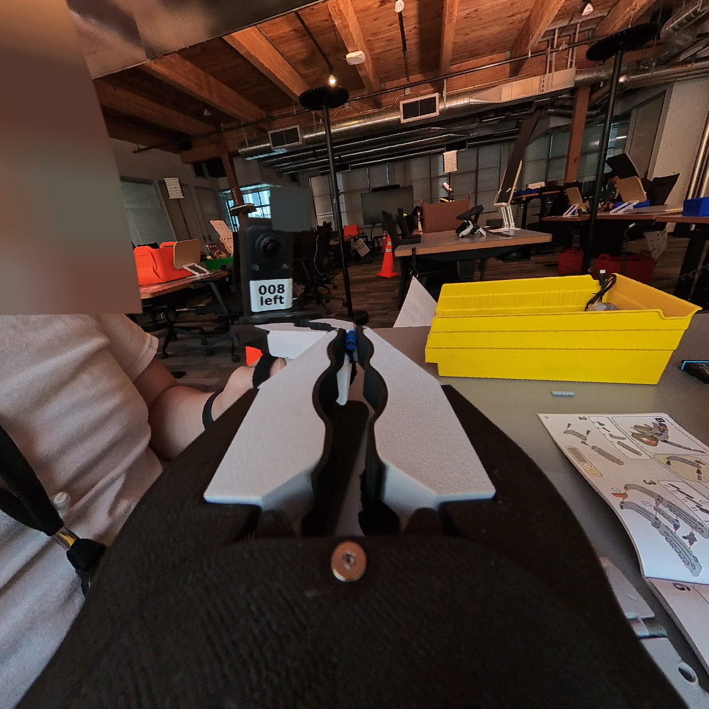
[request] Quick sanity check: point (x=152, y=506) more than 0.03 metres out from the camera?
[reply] Yes.
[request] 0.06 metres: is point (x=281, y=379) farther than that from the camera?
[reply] Yes.
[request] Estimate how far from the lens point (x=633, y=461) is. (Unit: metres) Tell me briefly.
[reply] The depth is 0.27 metres.
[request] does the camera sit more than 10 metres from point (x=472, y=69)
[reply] No.
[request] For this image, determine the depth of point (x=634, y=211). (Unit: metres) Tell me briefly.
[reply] I'd estimate 2.79 metres.
